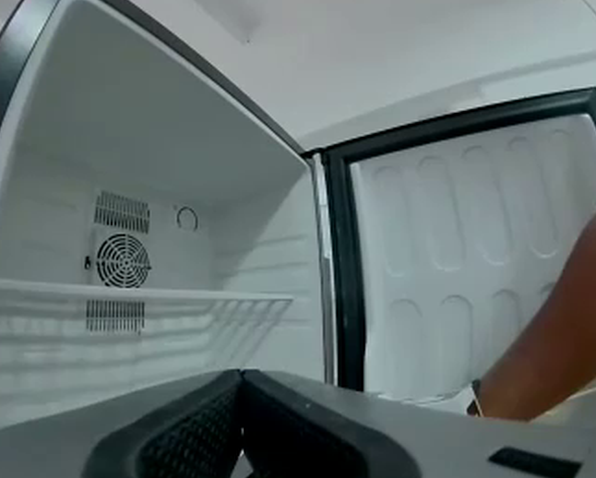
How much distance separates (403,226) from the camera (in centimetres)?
40.0

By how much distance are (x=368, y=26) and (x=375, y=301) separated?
3.00 metres

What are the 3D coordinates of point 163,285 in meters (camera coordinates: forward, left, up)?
(0.394, 0.206, -0.073)

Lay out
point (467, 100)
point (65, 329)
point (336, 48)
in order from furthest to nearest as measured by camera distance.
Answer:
point (336, 48) → point (467, 100) → point (65, 329)

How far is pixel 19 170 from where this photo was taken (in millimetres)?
221

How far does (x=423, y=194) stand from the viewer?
39.2 centimetres

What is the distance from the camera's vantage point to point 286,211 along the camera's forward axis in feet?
1.50

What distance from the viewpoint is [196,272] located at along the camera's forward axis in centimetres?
46.6

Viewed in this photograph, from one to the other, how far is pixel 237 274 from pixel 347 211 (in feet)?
0.71

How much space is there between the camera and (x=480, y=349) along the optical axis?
13.07 inches

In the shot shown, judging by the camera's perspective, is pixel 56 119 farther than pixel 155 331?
No

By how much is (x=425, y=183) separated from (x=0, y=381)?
57.9 centimetres

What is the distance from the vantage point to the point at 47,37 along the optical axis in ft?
0.33

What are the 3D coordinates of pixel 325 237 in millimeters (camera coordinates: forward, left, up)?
(428, -42, 3)

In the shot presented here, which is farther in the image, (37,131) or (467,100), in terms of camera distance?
(467,100)

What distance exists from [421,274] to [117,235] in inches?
16.80

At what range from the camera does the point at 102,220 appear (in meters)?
0.32

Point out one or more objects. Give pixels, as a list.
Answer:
- open white fridge (133, 305)
